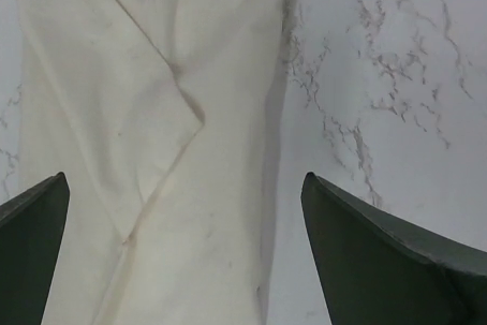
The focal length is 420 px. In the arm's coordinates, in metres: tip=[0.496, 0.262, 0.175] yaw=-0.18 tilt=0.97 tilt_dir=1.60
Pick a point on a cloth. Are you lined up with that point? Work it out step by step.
Cloth: pixel (151, 1)
Where the gripper would land if lowered vertically: (248, 172)
Error right in the image: about -0.070 m
Error up in the image: about 0.130 m
Image right, in the arm's axes = (cos(yaw), sin(yaw)) = (cos(-0.18), sin(-0.18)) = (0.984, -0.179)
Image up, in the arm's axes = (-sin(yaw), cos(yaw)) = (0.179, 0.984)
Move = error right * image right + error up * image up = -0.070 * (0.984, -0.179) + 0.130 * (0.179, 0.984) = (-0.046, 0.140) m
Goal = tip + move = (0.496, 0.262) + (-0.046, 0.140) = (0.450, 0.402) m
Distance to move = sqrt((-0.046)^2 + 0.140^2) = 0.147 m
Lined up (within 0.02 m)? 0.147 >= 0.02, so no
